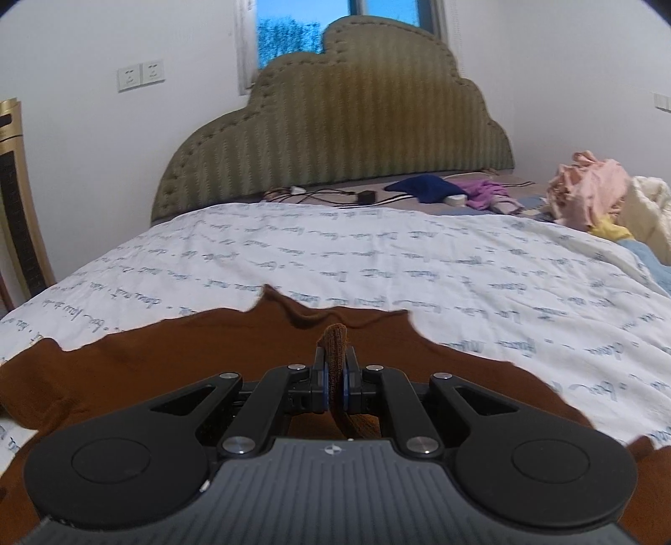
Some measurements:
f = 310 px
Which of the bed near (x=420, y=259) and the point at (x=316, y=34) is the camera farther from? Format: JSON -> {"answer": "point at (x=316, y=34)"}
If I drew a straight line from the point at (x=454, y=303) to the point at (x=502, y=55), how long would it be in cm? A rough figure will do. Format: JSON -> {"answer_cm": 209}
does the point at (x=272, y=59) exceed 50 cm in distance from the camera
Format: JSON -> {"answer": true}
how far between the headboard near (x=335, y=138) and the point at (x=379, y=85)
In cm, please. A rough figure will do. Format: JSON -> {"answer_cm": 33}
